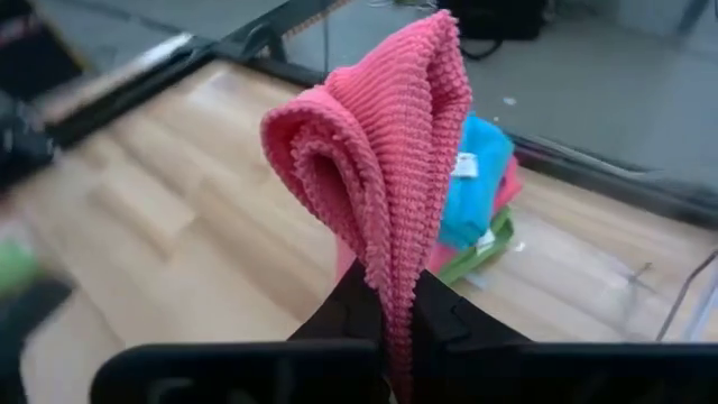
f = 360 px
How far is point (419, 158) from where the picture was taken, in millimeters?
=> The depth is 84 millimeters.
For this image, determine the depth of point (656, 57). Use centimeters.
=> Roughly 186.3 centimeters from the viewpoint.
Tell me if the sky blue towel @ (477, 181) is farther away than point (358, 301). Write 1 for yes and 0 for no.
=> 1
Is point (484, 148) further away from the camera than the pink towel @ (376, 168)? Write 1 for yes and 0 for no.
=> 1
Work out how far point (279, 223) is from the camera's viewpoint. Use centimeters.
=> Its depth is about 40.3 centimeters.
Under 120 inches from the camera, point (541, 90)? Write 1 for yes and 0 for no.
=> 1
